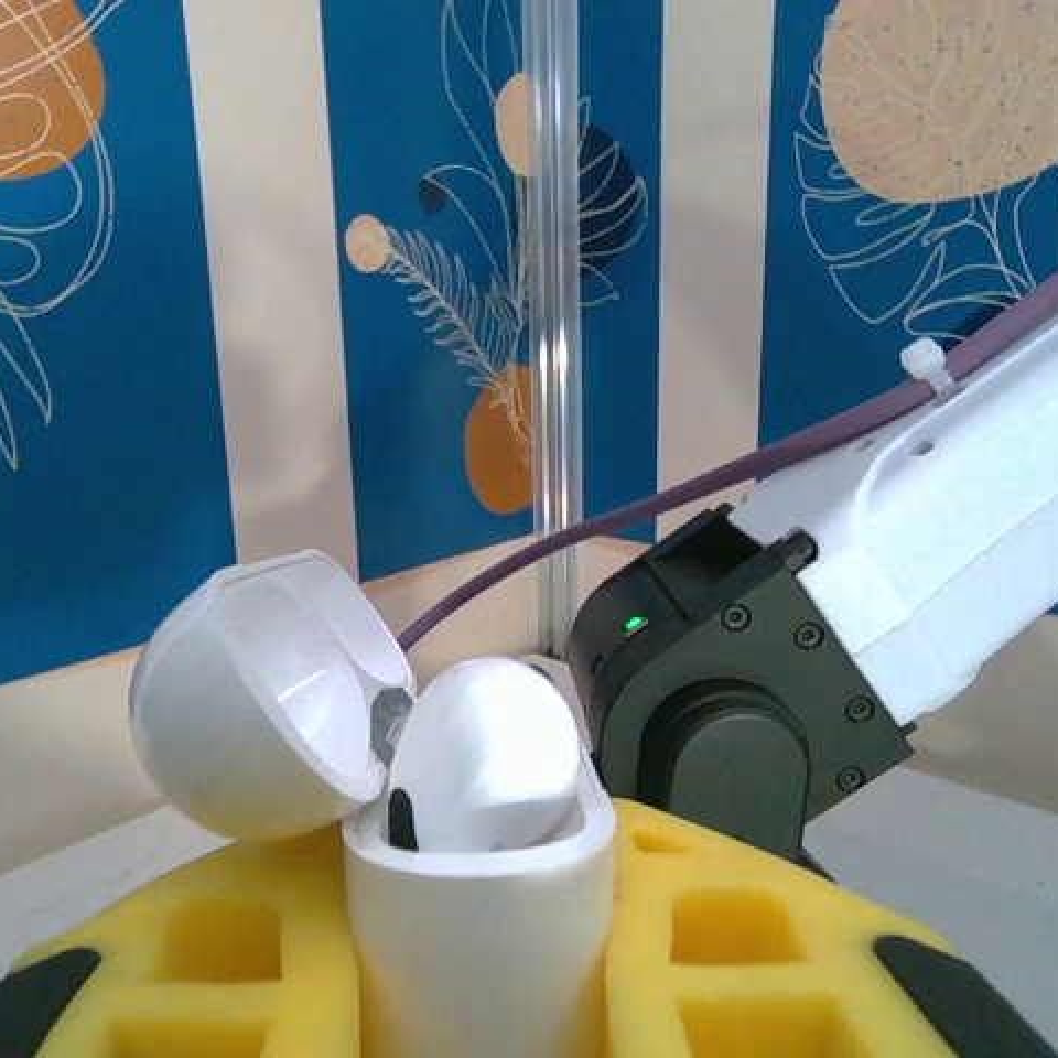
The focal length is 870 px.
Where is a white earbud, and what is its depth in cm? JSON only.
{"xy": [483, 770], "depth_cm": 6.7}
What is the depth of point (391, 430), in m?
0.82
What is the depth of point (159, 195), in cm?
63.6
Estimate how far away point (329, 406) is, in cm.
76.8
